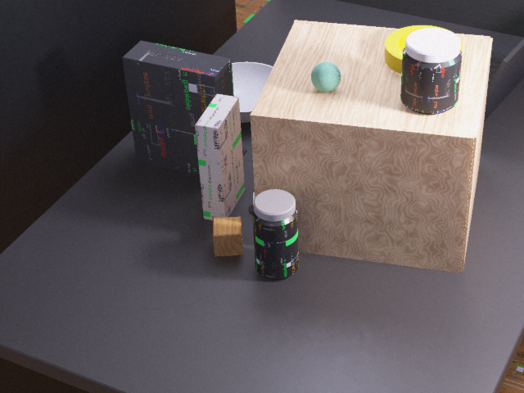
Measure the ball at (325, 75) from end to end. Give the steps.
Real size: about 4.0 cm
Opposite edges: (325, 62), (325, 91)
Size in the image = 91 - 62 = 29 px
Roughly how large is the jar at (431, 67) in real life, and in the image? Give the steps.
Real size: about 11.8 cm
Opposite edges: (429, 114), (433, 28)
Size in the image = sqrt((433 - 429)^2 + (114 - 28)^2) = 86 px
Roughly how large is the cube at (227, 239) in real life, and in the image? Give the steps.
Real size: about 5.7 cm
Opposite edges: (226, 218), (228, 255)
Size in the image = sqrt((228 - 226)^2 + (255 - 218)^2) = 37 px
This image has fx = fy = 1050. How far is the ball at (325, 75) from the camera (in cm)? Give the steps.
Depth = focal length * real size / size in the image = 1050 * 4.0 / 29 = 144.8 cm
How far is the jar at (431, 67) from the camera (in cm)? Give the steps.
Depth = focal length * real size / size in the image = 1050 * 11.8 / 86 = 144.1 cm
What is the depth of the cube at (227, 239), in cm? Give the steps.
Depth = focal length * real size / size in the image = 1050 * 5.7 / 37 = 161.8 cm
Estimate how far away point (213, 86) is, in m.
1.641
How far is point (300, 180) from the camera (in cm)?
152.1
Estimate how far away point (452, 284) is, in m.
1.534
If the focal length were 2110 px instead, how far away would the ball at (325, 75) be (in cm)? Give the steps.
Depth = focal length * real size / size in the image = 2110 * 4.0 / 29 = 291.0 cm
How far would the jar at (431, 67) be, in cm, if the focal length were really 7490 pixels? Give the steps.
Depth = focal length * real size / size in the image = 7490 * 11.8 / 86 = 1027.7 cm
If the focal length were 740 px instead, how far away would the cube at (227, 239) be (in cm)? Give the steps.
Depth = focal length * real size / size in the image = 740 * 5.7 / 37 = 114.0 cm
